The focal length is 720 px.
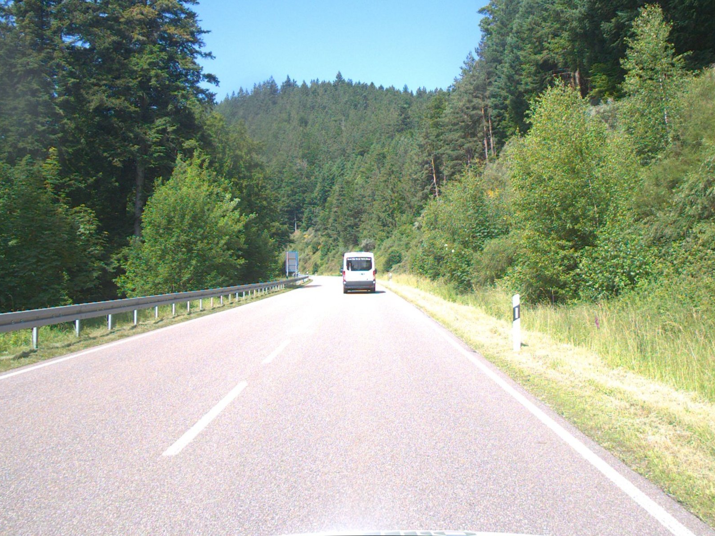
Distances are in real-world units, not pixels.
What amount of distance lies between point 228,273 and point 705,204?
3289cm

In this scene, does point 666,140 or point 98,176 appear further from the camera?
point 98,176

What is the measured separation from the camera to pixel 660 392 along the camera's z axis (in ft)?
30.1

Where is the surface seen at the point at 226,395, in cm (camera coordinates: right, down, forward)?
(-161, 149, 893)

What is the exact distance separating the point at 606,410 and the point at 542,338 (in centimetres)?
752

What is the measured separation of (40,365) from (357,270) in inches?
1270

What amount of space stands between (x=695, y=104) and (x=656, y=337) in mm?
11210

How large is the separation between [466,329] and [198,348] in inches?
269

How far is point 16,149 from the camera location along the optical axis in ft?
140

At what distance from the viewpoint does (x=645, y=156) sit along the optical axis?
2200cm

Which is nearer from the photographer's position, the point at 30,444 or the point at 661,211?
the point at 30,444

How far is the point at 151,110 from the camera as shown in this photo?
4999 centimetres

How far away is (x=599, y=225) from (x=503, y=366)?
9222 mm

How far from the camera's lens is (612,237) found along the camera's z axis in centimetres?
1811

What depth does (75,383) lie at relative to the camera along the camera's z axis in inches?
387

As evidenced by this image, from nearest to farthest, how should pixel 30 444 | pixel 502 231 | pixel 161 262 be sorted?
pixel 30 444 → pixel 502 231 → pixel 161 262

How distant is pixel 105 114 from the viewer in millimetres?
47848

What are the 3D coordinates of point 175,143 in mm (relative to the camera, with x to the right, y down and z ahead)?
(-12482, -8149, 50011)

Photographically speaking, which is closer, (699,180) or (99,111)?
(699,180)

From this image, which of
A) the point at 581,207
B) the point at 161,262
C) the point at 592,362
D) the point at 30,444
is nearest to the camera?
the point at 30,444

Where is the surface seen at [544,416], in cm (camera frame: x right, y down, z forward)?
(197, 150, 754)

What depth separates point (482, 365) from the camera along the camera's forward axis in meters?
11.6

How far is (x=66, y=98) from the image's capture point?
49.2 metres
